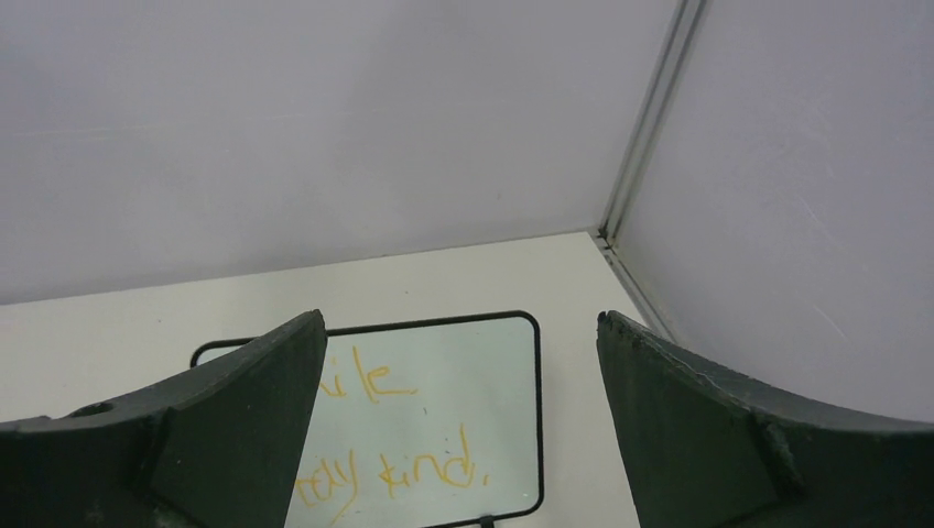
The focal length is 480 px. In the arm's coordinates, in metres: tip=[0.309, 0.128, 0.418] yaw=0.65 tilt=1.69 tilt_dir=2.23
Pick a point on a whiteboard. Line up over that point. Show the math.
Whiteboard: pixel (423, 453)
Where the gripper would land: below the image
Gap right in the image ≈ -0.024 m
Gap up in the image ≈ 0.099 m
Image right, in the arm's axes = (cos(yaw), sin(yaw)) = (cos(0.65), sin(0.65)) = (0.796, 0.605)
Image up, in the arm's axes = (-sin(yaw), cos(yaw)) = (-0.605, 0.796)
Move = gap right · image right + gap up · image up = -0.024 · (0.796, 0.605) + 0.099 · (-0.605, 0.796) = (-0.079, 0.064) m
New position = tip + move = (0.309, 0.128) + (-0.079, 0.064) = (0.230, 0.192) m
Distance to move = √((-0.079)² + 0.064²) = 0.102 m
Already lined up (within 0.02 m)? 0.102 ≥ 0.02, so no
